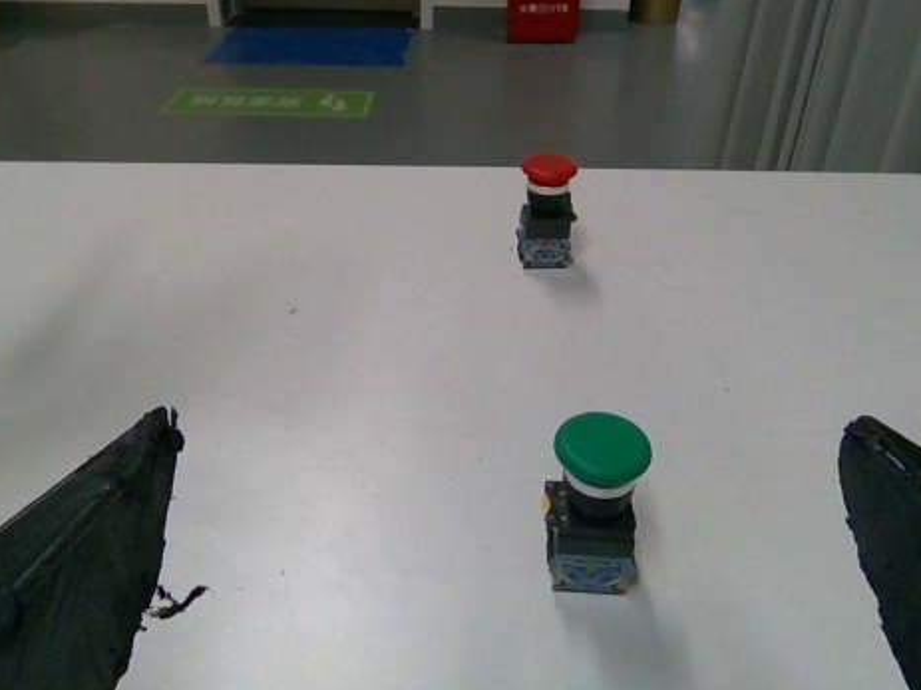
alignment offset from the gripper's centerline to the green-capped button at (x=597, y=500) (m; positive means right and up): (0.06, -0.16)
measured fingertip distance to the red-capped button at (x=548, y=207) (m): 0.45
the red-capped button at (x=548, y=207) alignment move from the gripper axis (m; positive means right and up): (0.07, -0.17)
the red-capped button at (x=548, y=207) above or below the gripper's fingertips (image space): above
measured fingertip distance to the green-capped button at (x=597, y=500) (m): 0.22
